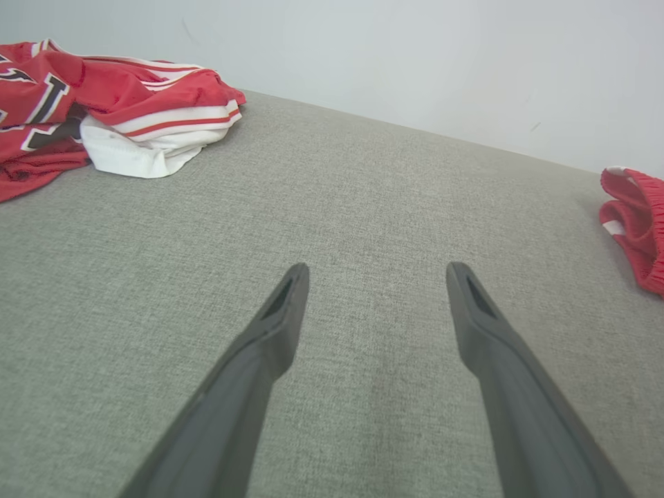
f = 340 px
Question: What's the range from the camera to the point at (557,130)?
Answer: 52.7 cm.

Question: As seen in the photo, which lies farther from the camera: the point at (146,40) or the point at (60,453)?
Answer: The point at (146,40).

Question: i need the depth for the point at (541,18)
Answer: 44.9 cm.

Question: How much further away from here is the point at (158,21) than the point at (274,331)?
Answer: 47.2 cm.

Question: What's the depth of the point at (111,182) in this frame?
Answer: 24.3 cm.

